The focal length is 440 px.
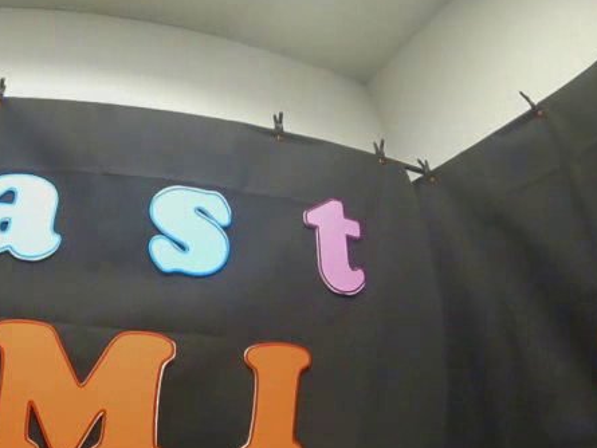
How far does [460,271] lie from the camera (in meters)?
1.192

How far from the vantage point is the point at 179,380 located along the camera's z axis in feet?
2.456

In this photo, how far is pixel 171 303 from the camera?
2.771 ft

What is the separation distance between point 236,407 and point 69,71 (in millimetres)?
2128

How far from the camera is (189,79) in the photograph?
2339 mm

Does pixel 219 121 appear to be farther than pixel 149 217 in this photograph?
Yes

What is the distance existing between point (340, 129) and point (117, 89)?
135.8 cm

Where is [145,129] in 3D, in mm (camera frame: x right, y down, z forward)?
(-440, -338, 1235)

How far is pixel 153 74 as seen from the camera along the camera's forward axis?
2243 millimetres

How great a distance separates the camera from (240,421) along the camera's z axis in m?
0.765

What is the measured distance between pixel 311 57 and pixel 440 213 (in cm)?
206.4

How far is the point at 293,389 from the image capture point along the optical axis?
2.809 ft

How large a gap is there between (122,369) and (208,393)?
0.180 meters

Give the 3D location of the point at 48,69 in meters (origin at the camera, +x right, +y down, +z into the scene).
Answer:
(-1.225, -1.036, 1.942)

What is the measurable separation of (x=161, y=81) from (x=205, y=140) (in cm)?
120.1

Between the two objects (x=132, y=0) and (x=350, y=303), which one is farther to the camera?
(x=132, y=0)

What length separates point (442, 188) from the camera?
1.552 m

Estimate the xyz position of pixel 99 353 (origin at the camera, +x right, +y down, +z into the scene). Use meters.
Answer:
(-0.361, 0.275, 0.700)

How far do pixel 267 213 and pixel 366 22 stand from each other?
2.323 metres

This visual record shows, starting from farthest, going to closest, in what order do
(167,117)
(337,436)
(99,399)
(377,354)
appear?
(167,117), (377,354), (337,436), (99,399)

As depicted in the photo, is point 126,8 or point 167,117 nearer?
point 167,117

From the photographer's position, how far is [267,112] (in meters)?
2.468

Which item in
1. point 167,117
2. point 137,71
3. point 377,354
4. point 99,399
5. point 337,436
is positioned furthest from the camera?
point 137,71
